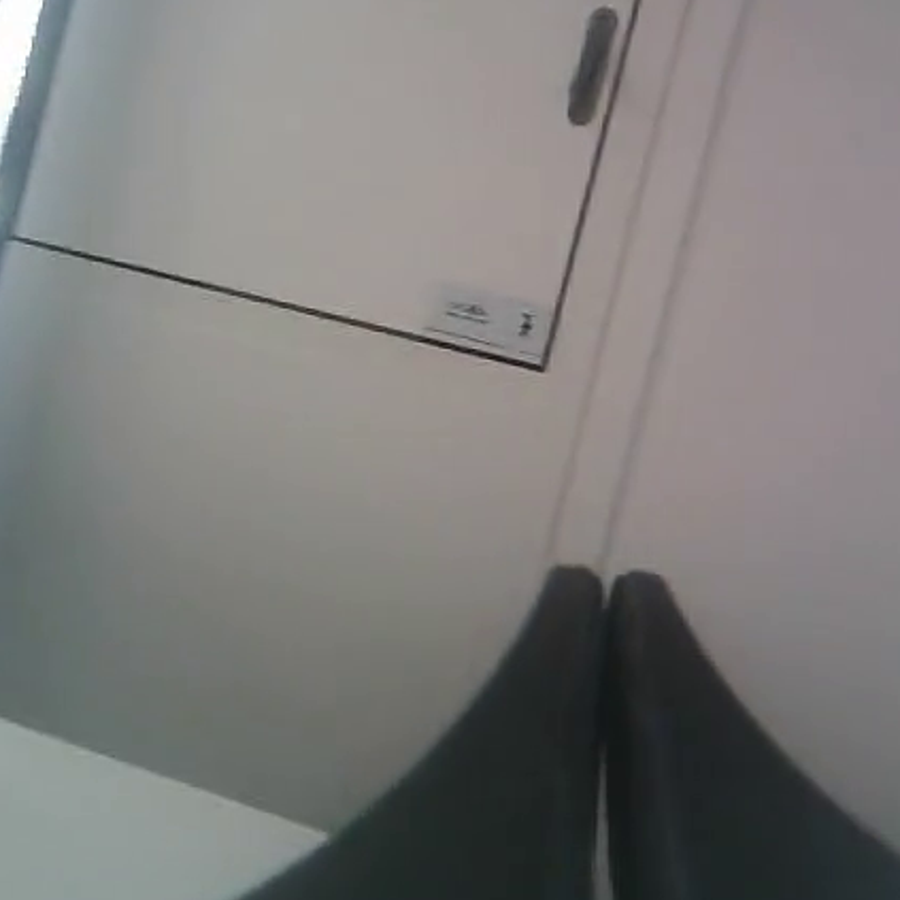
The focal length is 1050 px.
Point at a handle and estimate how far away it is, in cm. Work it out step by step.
Location: (592, 67)
Edges: (576, 125), (609, 6)
Size in the image = sqrt((609 - 576)**2 + (125 - 6)**2) = 123 px
Real size ~ 11.0 cm
Depth = focal length * real size / size in the image = 1050 * 11.0 / 123 = 93.9 cm
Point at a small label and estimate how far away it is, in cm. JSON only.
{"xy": [490, 318], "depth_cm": 102.3}
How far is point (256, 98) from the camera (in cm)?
107.0
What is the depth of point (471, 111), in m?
1.017
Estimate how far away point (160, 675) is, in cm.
108.5
